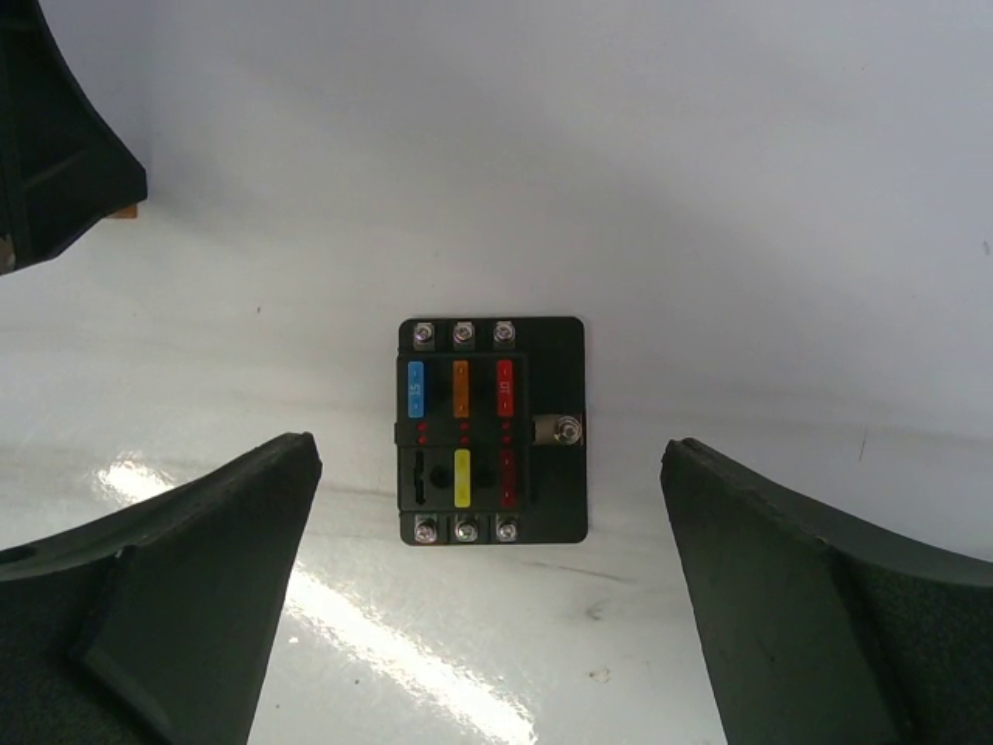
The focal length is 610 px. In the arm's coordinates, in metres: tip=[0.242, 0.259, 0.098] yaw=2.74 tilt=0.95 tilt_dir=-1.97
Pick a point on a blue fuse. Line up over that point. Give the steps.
Blue fuse: pixel (415, 368)
Spot straight below the gripper: (487, 441)
Error right in the picture ≈ -0.024 m
Error up in the picture ≈ 0.025 m
Picture right, in the arm's axes = (cos(yaw), sin(yaw)) = (cos(2.74), sin(2.74)) = (-0.920, 0.391)
Picture up, in the arm's axes = (-sin(yaw), cos(yaw)) = (-0.391, -0.920)
Move = error right * picture right + error up * picture up = -0.024 * (-0.920, 0.391) + 0.025 * (-0.391, -0.920) = (0.012, -0.032) m
New position = tip + move = (0.242, 0.259) + (0.012, -0.032) = (0.254, 0.227) m
Length of the move = sqrt(0.012^2 + (-0.032)^2) = 0.034 m
Already lined up (within 0.02 m)? 0.034 >= 0.02, so no
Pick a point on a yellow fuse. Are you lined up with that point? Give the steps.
Yellow fuse: pixel (463, 495)
Spot straight below the gripper: (487, 441)
Error right in the picture ≈ -0.008 m
Error up in the picture ≈ -0.017 m
Picture right, in the arm's axes = (cos(yaw), sin(yaw)) = (cos(2.74), sin(2.74)) = (-0.920, 0.391)
Picture up, in the arm's axes = (-sin(yaw), cos(yaw)) = (-0.391, -0.920)
Move = error right * picture right + error up * picture up = -0.008 * (-0.920, 0.391) + (-0.017) * (-0.391, -0.920) = (0.014, 0.013) m
New position = tip + move = (0.242, 0.259) + (0.014, 0.013) = (0.256, 0.272) m
Length of the move = sqrt(0.014^2 + 0.013^2) = 0.019 m
Lined up (within 0.02 m)? 0.019 < 0.02, so yes
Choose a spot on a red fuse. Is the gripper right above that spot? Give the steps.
Red fuse: pixel (505, 368)
Spot straight below the gripper: (487, 441)
Error right in the picture ≈ 0.007 m
Error up in the picture ≈ 0.025 m
Picture right, in the arm's axes = (cos(yaw), sin(yaw)) = (cos(2.74), sin(2.74)) = (-0.920, 0.391)
Picture up, in the arm's axes = (-sin(yaw), cos(yaw)) = (-0.391, -0.920)
Move = error right * picture right + error up * picture up = 0.007 * (-0.920, 0.391) + 0.025 * (-0.391, -0.920) = (-0.016, -0.020) m
New position = tip + move = (0.242, 0.259) + (-0.016, -0.020) = (0.226, 0.239) m
Length of the move = sqrt((-0.016)^2 + (-0.020)^2) = 0.026 m
Lined up (within 0.02 m)? 0.026 >= 0.02, so no
